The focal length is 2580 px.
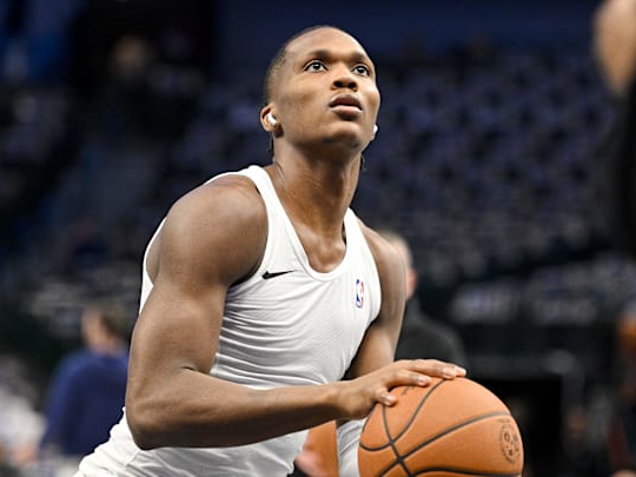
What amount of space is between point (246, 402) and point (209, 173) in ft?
117

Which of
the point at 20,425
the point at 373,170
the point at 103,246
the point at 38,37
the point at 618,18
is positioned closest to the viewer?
the point at 618,18

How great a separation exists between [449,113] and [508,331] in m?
22.6

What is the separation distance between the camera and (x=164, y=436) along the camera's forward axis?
591 cm

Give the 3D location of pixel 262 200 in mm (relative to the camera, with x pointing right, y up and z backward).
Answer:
(-142, 96, -6579)

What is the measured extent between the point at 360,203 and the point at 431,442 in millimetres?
31748

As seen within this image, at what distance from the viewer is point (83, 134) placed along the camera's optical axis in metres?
42.5

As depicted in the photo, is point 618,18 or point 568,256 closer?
point 618,18

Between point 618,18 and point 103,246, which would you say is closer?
point 618,18

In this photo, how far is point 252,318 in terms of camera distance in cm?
649

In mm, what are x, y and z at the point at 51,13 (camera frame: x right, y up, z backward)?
(-5315, 4482, -51505)

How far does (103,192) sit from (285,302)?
36.9 metres

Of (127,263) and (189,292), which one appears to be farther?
(127,263)

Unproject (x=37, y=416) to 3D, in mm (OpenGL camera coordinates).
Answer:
(-2331, -1476, -21454)

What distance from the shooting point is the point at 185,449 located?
255 inches

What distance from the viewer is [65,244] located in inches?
1407

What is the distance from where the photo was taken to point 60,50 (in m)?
50.8

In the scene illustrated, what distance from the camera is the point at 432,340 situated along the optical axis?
11264 mm

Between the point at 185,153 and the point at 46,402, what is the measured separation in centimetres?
2042

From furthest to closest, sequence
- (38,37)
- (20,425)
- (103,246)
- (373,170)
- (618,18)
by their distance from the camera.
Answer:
(38,37)
(373,170)
(103,246)
(20,425)
(618,18)

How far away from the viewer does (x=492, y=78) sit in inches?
1848

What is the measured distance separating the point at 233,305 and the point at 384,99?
39851 mm

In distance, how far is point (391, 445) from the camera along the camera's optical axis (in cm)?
566
